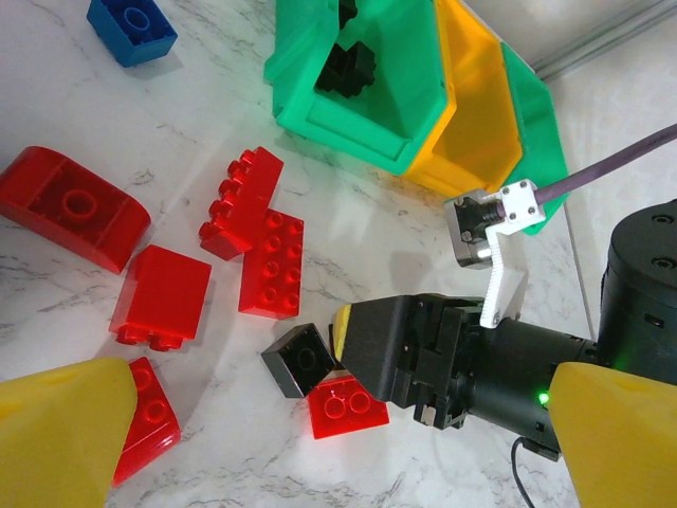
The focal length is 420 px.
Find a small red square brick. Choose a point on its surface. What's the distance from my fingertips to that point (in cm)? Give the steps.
Where the fingertips would meet: pixel (341, 381), depth ≈ 9.5 cm
Small red square brick: pixel (344, 405), depth ≈ 25.4 cm
Forward = object depth − fingertip depth = 25.4 − 9.5 = 15.9 cm
Right of the fingertips ≈ 0.4 cm
Down from the fingertips ≈ 6.5 cm
Total distance = √(forward² + right² + down²) = √(15.9² + 0.4² + 6.5²) = 17.2 cm
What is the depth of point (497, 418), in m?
0.206
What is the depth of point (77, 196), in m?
0.186
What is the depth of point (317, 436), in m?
0.250
